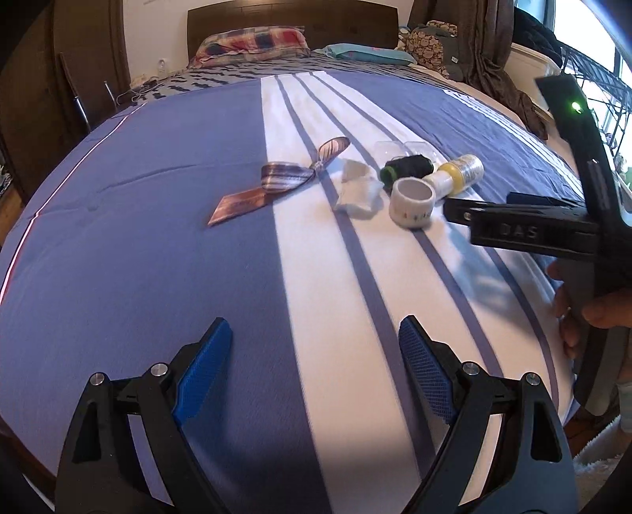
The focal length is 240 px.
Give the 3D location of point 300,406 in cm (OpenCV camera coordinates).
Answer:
(-0.8, 6.8, 9.5)

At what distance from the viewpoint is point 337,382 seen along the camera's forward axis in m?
0.102

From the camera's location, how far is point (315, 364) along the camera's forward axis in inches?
4.26

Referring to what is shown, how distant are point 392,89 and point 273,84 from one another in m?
0.297

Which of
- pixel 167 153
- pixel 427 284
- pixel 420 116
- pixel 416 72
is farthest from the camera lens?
pixel 416 72

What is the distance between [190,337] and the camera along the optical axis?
4.47 inches

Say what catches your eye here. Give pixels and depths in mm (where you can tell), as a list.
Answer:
- wooden headboard (292,15)
- striped ribbon (276,182): 176 mm

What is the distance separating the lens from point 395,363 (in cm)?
10.7

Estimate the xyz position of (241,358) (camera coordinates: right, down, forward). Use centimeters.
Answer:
(-3.7, 5.1, 10.8)

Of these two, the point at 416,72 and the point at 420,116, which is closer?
the point at 420,116

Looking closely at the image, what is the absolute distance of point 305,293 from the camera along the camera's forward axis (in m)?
0.133

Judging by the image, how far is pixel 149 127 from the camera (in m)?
0.335

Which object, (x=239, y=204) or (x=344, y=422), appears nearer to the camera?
(x=344, y=422)

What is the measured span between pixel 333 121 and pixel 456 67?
1.443 m

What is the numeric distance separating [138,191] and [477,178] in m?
0.344

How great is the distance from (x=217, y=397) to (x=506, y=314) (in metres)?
0.174

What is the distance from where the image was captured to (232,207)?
0.176m

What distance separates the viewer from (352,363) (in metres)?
0.108
